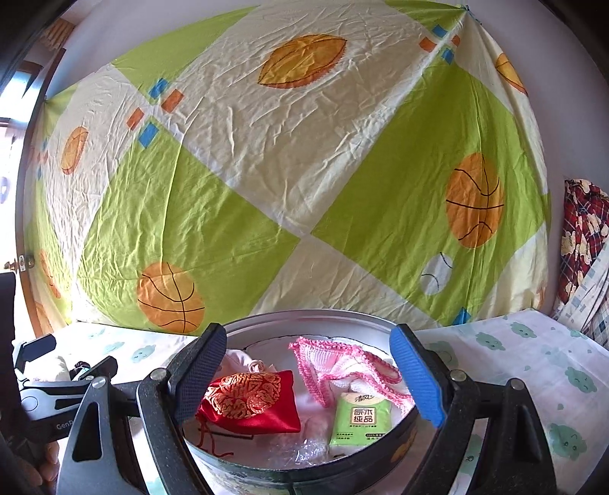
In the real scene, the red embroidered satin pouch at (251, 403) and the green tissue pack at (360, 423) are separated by 3.6 inches, point to point.
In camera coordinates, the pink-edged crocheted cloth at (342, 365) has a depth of 7.0 inches.
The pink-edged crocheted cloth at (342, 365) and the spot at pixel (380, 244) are 8.7 inches apart.
